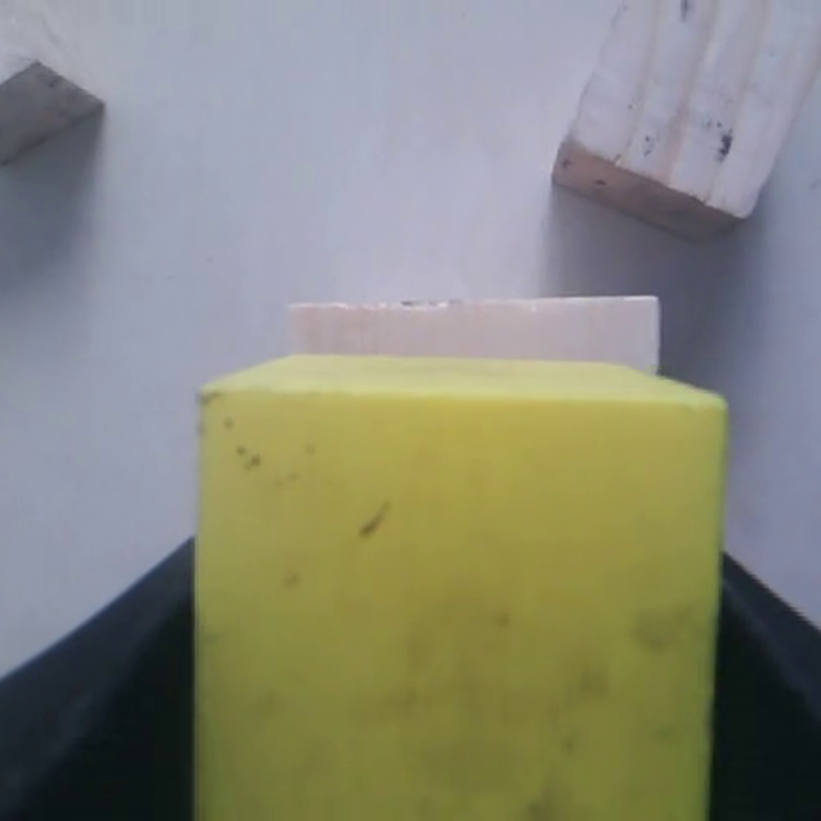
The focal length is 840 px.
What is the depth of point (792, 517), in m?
0.25
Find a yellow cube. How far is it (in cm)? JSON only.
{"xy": [455, 582], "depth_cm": 8.7}
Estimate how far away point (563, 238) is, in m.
0.25
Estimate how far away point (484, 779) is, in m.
0.09
